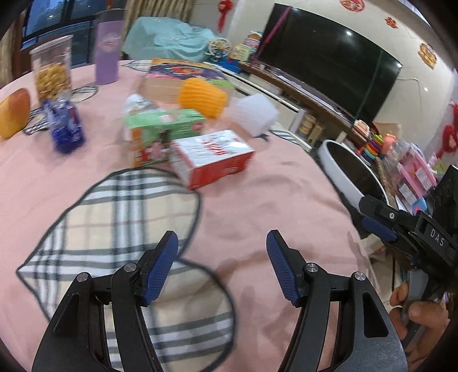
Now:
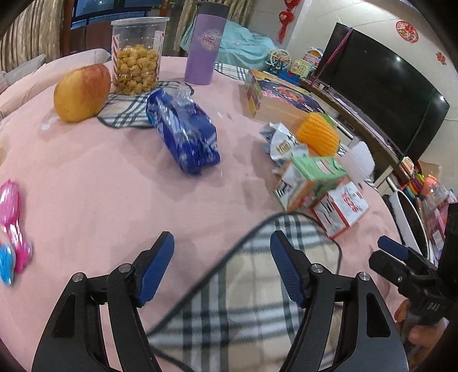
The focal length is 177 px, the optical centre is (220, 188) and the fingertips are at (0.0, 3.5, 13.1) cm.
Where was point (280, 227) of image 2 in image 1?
[121, 180]
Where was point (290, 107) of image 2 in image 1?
[174, 80]
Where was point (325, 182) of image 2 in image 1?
[163, 130]
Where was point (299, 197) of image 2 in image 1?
[136, 149]
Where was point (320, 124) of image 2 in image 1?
[196, 86]
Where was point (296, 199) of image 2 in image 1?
[134, 152]
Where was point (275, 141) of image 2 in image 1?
[126, 110]
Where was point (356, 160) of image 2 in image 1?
[246, 112]
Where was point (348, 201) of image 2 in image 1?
[213, 147]
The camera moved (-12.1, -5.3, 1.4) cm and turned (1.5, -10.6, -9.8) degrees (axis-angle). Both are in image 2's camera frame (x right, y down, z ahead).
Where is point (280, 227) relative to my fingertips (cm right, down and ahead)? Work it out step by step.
Match in image 1: (121, 180)
Lens distortion: too large to triangulate
Depth by eye ≈ 15.6 cm
Right of the camera ≈ 5.6 cm
Down from the camera ≈ 3.6 cm
From the fingertips = (right, down, depth) - fingertips = (5.6, 3.6, 15.6) - (0.0, 3.5, 13.1) = (5.6, 0.1, 2.5) cm
Between the fingers? no
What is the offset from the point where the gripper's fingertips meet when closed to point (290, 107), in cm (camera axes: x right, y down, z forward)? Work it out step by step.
Match in image 1: (174, 80)
Lens distortion: too large to triangulate
Depth by eye ≈ 26.9 cm
Right of the camera ≈ 12.2 cm
Down from the camera ≈ -14.2 cm
From the fingertips = (right, down, depth) - fingertips = (12.2, -14.2, 26.9) - (0.0, 3.5, 13.1) = (12.2, -17.7, 13.8) cm
Between the fingers? no
